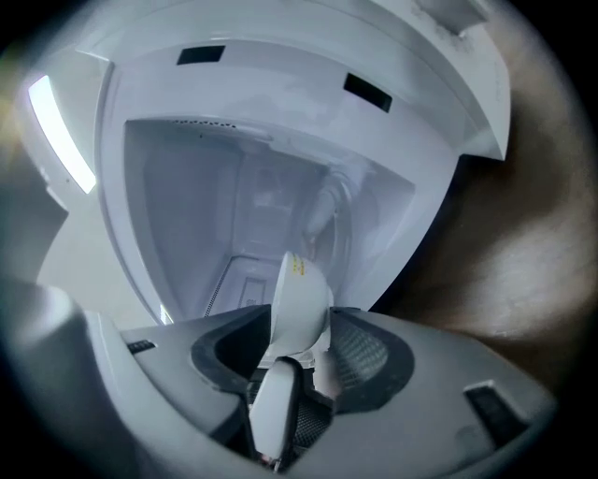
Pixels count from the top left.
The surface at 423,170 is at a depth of 6.1 centimetres.
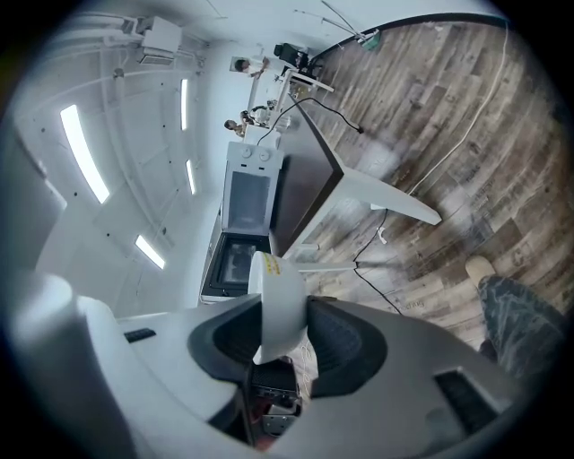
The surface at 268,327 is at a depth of 8.3 centimetres.
